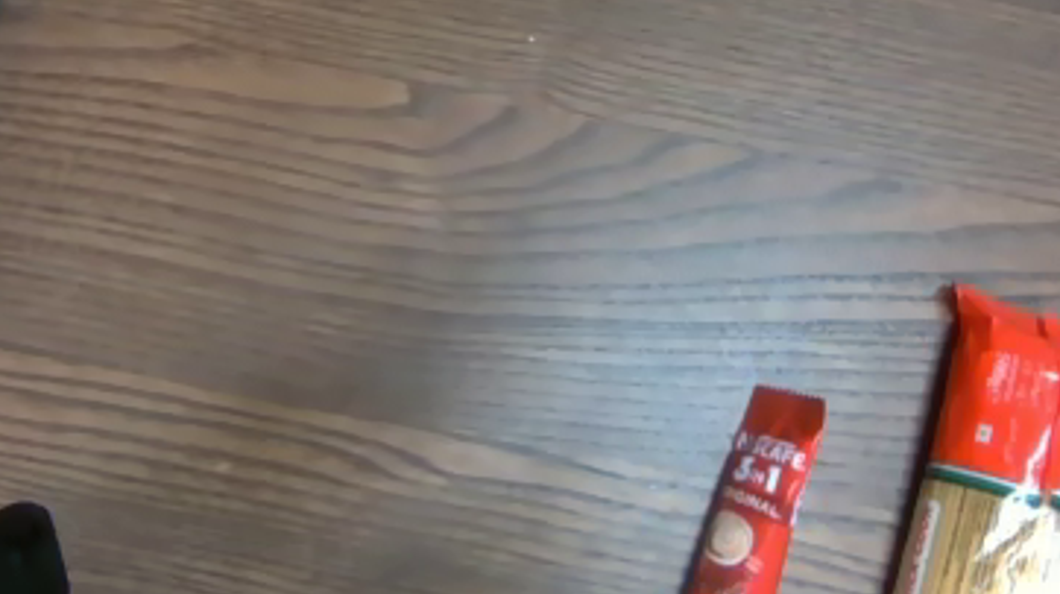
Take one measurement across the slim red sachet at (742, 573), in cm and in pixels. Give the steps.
Physical size ≈ 2.6 cm
Edges: (698, 560), (776, 584)
Size in the image = √((776 - 698)² + (584 - 560)²) = 82 px
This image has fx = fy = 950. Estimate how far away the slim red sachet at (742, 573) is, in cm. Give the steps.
Depth = focal length × physical size / size in the image = 950 × 2.6 / 82 = 30.1 cm
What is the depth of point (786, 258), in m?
0.35
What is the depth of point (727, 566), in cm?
31.2
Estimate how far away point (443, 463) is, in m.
0.33
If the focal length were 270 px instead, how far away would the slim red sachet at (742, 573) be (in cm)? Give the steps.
Depth = focal length × physical size / size in the image = 270 × 2.6 / 82 = 8.6 cm
